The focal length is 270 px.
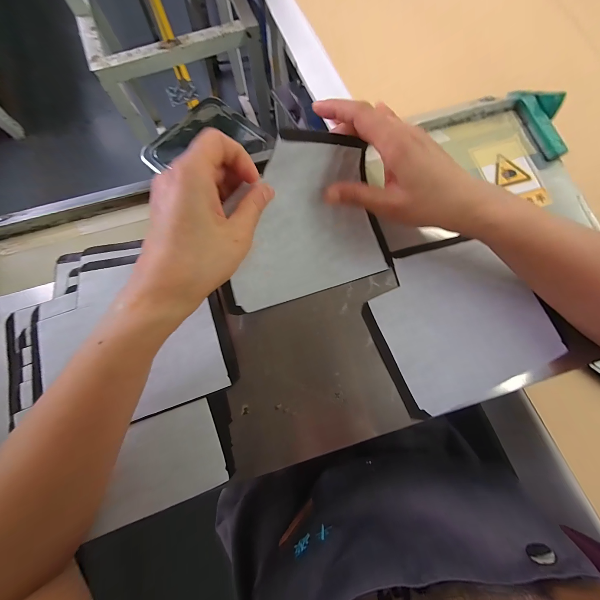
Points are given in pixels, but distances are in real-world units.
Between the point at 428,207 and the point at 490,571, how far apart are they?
24.2 cm

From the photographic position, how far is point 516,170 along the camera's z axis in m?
0.296

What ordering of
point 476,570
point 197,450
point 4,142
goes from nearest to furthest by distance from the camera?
point 476,570 → point 197,450 → point 4,142

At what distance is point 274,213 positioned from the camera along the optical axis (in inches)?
9.46

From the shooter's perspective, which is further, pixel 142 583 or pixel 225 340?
pixel 142 583

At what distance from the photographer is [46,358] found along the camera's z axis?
0.242m

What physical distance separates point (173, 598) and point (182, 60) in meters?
1.135

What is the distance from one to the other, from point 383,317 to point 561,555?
186 millimetres

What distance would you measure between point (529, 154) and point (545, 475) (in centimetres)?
40.1

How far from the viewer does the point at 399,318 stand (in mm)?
257

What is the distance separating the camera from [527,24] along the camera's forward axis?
2.013 ft

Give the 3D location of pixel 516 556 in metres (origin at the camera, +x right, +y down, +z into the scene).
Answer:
(0.138, 0.163, 0.172)

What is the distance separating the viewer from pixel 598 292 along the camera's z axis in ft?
0.687

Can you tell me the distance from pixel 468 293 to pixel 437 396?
0.339 feet

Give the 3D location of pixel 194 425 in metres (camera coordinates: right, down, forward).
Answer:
(-0.090, 0.107, 0.230)

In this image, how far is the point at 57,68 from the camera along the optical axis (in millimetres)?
1555

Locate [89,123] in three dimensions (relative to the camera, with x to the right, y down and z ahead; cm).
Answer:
(-128.7, -107.8, 164.9)

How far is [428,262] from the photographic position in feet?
0.870

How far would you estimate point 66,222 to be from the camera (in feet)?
0.903

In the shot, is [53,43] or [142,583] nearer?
[142,583]

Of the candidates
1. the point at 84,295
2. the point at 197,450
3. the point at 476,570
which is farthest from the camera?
the point at 84,295

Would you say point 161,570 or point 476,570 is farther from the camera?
point 161,570

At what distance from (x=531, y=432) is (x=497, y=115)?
40.3cm
